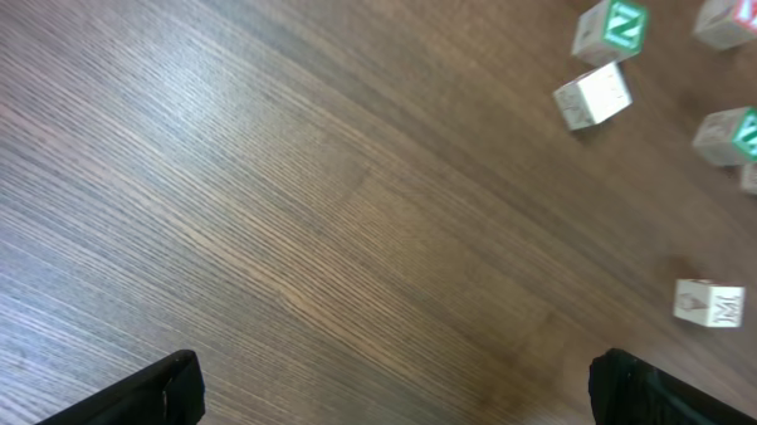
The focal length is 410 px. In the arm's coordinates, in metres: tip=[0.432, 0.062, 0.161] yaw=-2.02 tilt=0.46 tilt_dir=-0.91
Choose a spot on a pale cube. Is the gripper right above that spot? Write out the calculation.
Pale cube: at (708, 306)
Going straight down, the gripper lands at: (344, 267)
Gap right in the picture ≈ 0.258 m
Gap up in the picture ≈ -0.031 m
Picture right, in the arm's axes = (cos(yaw), sin(yaw)) = (cos(-2.02), sin(-2.02)) = (-0.434, -0.901)
Picture up, in the arm's axes = (-sin(yaw), cos(yaw)) = (0.901, -0.434)
Move = gap right × picture right + gap up × picture up = 0.258 × (-0.434, -0.901) + (-0.031) × (0.901, -0.434) = (-0.140, -0.219) m
New position = tip + move = (0.432, 0.062) + (-0.140, -0.219) = (0.292, -0.157) m
Length of the move = √((-0.140)² + (-0.219)²) = 0.260 m
Lined up (within 0.02 m)? 0.260 ≥ 0.02, so no
